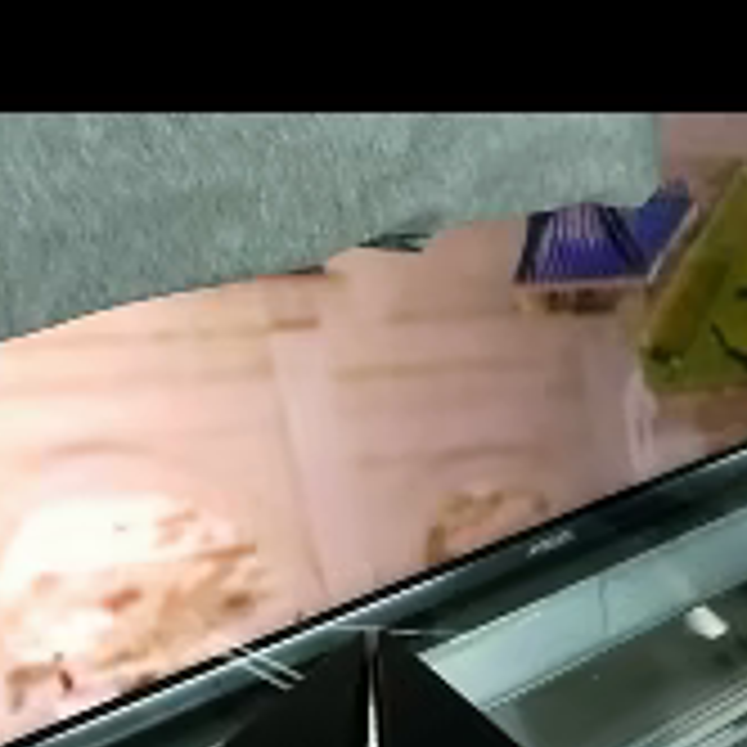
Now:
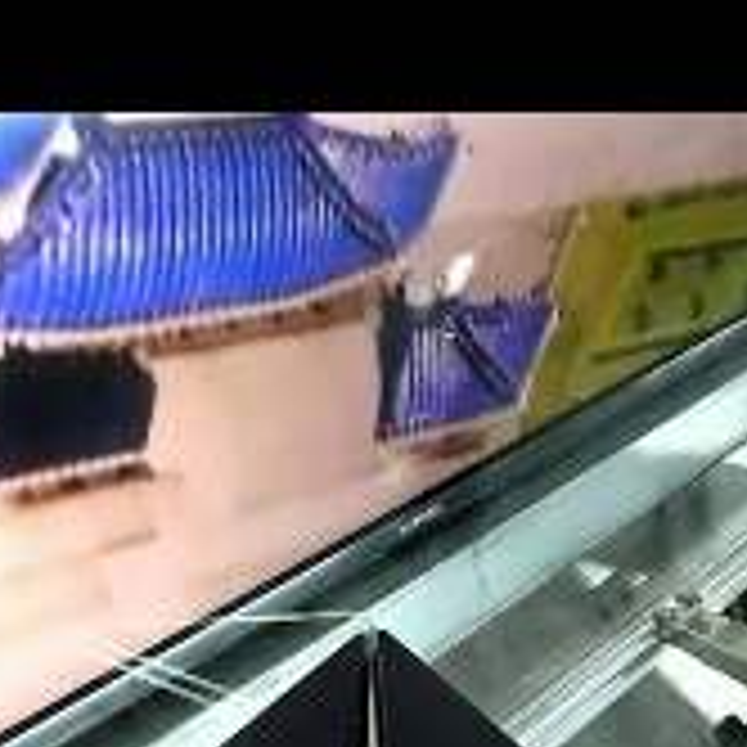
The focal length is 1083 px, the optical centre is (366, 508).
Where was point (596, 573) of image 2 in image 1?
[719, 621]
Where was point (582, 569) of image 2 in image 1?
[706, 614]
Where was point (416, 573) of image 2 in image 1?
[537, 596]
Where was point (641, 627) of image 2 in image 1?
out of view
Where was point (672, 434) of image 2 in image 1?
out of view
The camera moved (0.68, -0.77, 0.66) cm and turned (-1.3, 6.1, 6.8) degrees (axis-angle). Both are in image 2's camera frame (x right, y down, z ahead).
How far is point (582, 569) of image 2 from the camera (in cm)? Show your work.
Same point in image 1: (706, 614)
Lens distortion: small
Without the rotation = (706, 614) rotated by (1.3, -6.1, -6.8) degrees = (591, 554)
Shift in y = 554 - 569 = -15 px
Pixels from centre = 554 - 508 = 46 px
Depth = (focal length * move down - pixels from centre * move ahead) / shift = (1083 * (-0.77) - 46 * 0.66) / (-15) = (-833.91 - 30.36) / (-15) = -864.27 / (-15) = 57.6 cm
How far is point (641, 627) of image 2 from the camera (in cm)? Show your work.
Same point in image 1: out of view, so can't triangulate
Depth ~ 59.0 cm
